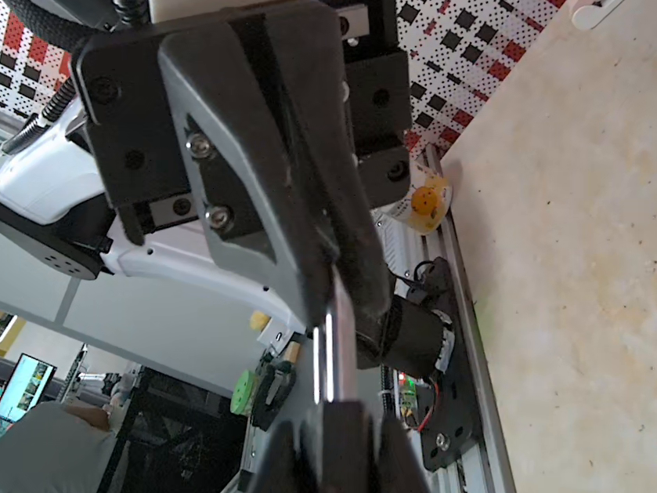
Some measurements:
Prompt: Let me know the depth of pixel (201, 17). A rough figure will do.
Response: Roughly 6 inches.

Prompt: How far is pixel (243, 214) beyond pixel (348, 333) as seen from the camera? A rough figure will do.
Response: Roughly 2 inches.

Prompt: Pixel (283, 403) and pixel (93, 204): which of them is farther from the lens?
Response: Pixel (283, 403).

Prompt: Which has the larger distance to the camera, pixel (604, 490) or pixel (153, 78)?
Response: Pixel (604, 490).

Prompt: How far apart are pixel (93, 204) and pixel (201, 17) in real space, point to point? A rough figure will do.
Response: Roughly 14 inches.

